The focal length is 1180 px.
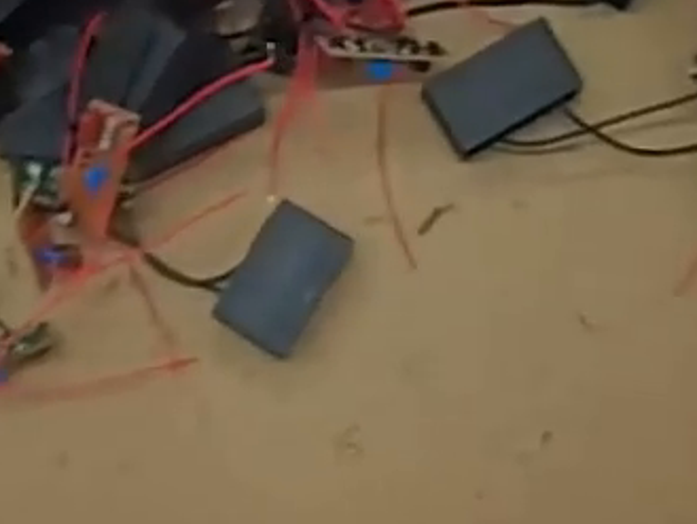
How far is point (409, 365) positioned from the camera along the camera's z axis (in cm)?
41.6

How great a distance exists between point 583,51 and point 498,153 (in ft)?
0.154

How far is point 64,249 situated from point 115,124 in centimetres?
5.4

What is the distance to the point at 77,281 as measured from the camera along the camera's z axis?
1.376 ft

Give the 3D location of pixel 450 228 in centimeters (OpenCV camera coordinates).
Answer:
(3.6, -1.2, 42.2)

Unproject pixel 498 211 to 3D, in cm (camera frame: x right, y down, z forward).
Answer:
(5.3, -1.8, 42.2)

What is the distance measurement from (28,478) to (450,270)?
0.166 m

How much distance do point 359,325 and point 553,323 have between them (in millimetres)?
68

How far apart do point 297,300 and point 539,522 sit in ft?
0.373

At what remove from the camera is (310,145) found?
41.7 centimetres

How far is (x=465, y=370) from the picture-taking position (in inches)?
16.36

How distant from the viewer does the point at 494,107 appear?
16.28 inches

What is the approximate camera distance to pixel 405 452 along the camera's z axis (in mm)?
412

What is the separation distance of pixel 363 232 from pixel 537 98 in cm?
7.6

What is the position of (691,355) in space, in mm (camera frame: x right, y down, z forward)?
(119, 32, 416)

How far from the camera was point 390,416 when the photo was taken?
41.3 centimetres

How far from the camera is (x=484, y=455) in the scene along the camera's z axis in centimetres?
41.2

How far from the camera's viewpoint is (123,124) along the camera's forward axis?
0.382 meters
